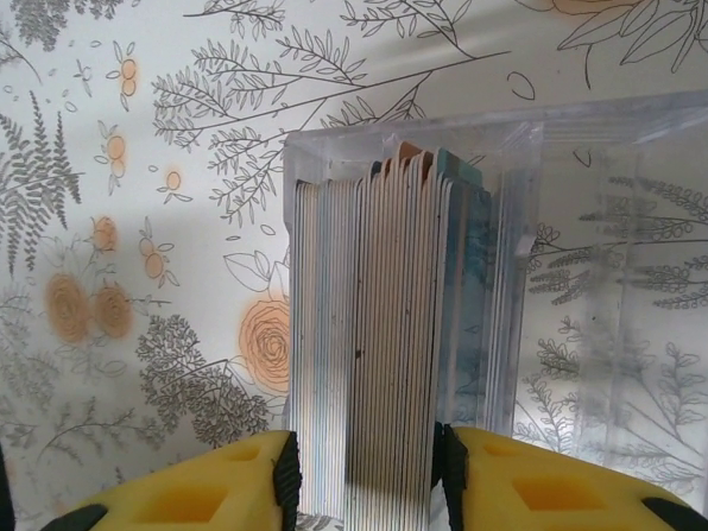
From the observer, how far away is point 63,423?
274 millimetres

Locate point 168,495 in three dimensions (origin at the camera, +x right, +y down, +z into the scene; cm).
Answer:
(-2.8, 3.4, 6.8)

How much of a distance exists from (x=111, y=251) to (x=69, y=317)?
5.7 centimetres

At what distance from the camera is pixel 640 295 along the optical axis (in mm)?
127

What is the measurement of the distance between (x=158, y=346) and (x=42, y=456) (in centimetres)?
14.4

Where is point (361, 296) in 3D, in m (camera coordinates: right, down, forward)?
(0.002, 0.007, 0.100)

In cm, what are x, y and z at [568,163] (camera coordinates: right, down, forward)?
(6.2, -3.0, 13.3)

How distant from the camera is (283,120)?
0.587 ft

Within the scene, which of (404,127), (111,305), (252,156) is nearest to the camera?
(404,127)

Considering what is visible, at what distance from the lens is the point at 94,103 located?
233mm

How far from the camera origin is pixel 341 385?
0.340ft

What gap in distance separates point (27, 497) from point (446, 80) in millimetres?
358

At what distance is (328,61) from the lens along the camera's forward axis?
16.7 centimetres

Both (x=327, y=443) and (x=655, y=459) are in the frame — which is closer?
(x=327, y=443)

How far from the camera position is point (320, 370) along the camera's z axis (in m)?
0.107

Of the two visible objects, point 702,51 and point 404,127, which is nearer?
point 702,51

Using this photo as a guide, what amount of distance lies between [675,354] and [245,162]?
0.532ft

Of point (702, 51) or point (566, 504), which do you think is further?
point (702, 51)

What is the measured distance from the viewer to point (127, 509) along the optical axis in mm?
62

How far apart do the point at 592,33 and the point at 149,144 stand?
0.184 metres

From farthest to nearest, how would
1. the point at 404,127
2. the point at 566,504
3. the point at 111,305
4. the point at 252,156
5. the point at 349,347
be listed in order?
the point at 111,305
the point at 252,156
the point at 404,127
the point at 349,347
the point at 566,504

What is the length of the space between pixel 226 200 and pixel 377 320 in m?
0.121

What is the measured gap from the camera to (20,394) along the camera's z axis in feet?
0.970
